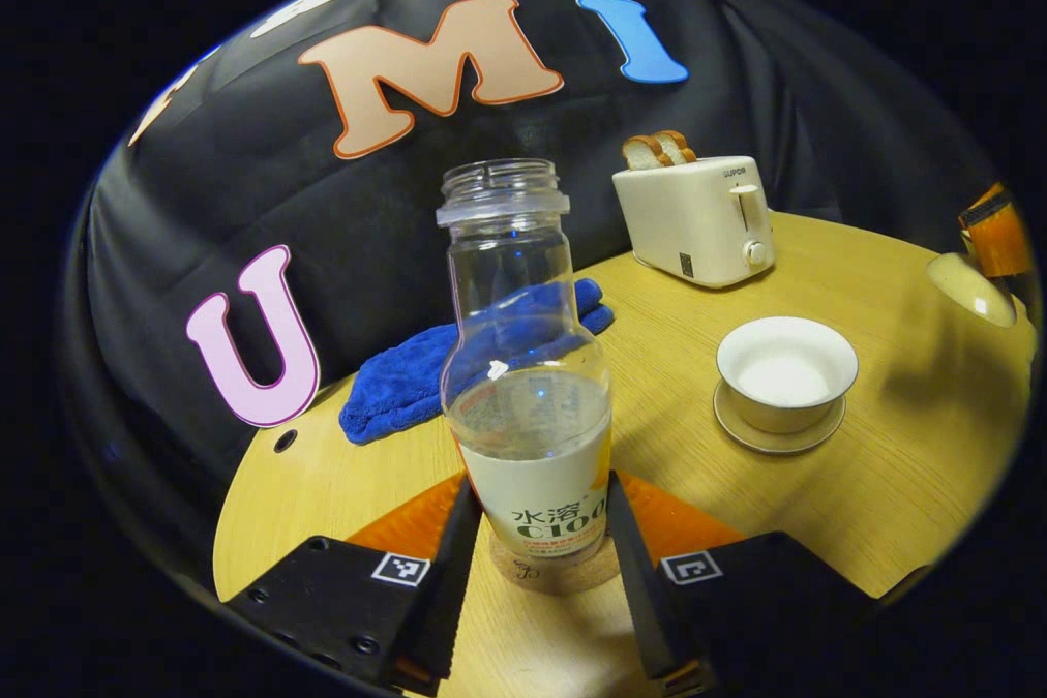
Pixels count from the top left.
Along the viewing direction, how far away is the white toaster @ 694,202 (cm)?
27.7
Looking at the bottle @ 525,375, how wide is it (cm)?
4.8
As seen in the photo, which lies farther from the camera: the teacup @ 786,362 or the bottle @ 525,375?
teacup
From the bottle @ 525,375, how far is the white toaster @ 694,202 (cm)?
29.3
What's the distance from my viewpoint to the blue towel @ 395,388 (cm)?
31.3
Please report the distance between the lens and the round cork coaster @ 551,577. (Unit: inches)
4.9
